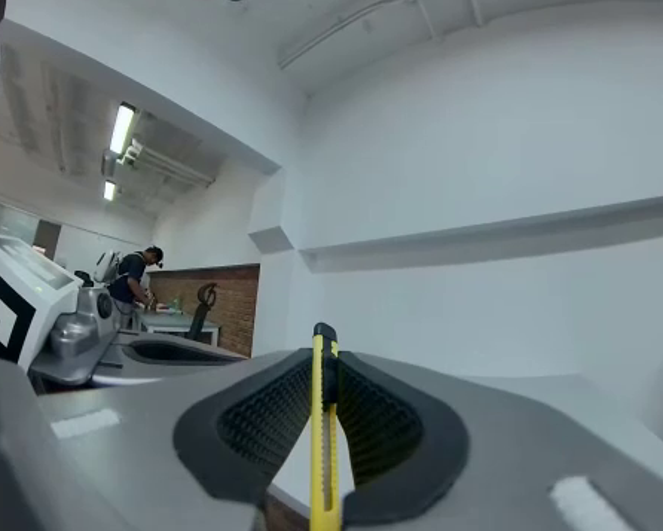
the surface at x=192, y=256/the surface at x=419, y=173 closer to camera: The surface at x=419, y=173
depth of the surface at x=399, y=140: 46.6 inches
viewer distance to the surface at x=460, y=128: 38.2 inches
the surface at x=202, y=89 z-depth: 42.0 inches
the surface at x=415, y=310 depth (from camera): 44.8 inches
